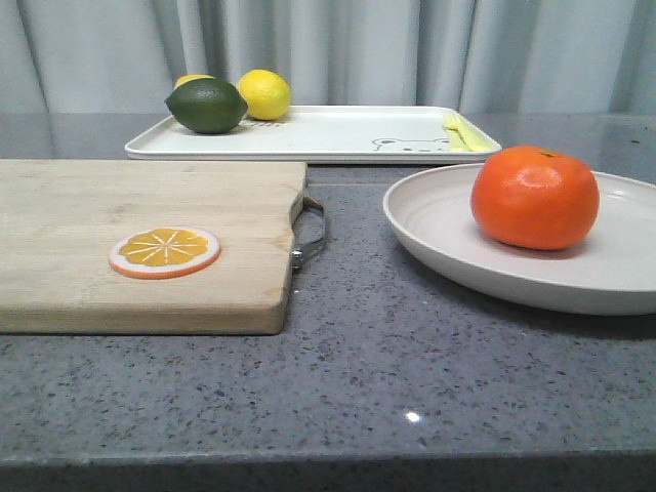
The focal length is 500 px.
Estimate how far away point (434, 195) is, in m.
0.38
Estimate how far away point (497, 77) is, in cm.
76.4
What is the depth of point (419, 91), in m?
0.79
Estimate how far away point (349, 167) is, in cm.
48.9
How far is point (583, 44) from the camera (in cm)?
75.5
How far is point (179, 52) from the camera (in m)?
0.79
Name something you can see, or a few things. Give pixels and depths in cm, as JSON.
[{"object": "beige round plate", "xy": [431, 212], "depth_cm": 36.3}, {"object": "orange mandarin", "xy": [526, 196], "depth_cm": 28.0}, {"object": "green lime", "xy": [204, 106], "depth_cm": 57.3}, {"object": "grey curtain", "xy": [57, 56], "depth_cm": 73.8}]
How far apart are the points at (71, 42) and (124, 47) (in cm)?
9.3
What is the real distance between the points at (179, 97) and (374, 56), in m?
0.31
